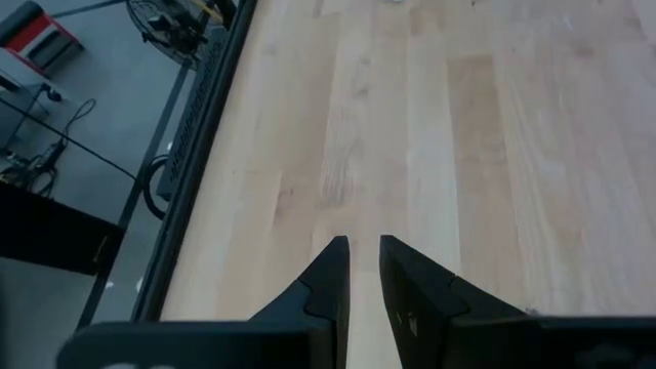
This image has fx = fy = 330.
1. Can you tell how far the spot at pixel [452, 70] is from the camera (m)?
about 0.386 m
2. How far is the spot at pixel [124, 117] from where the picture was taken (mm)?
about 2118 mm
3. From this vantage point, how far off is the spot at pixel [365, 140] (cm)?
about 37.8 cm
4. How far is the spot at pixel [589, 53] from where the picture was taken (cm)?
about 34.4 cm
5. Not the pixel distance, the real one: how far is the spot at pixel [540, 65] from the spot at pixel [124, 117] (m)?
about 2.373 m
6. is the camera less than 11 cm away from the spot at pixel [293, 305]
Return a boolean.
true
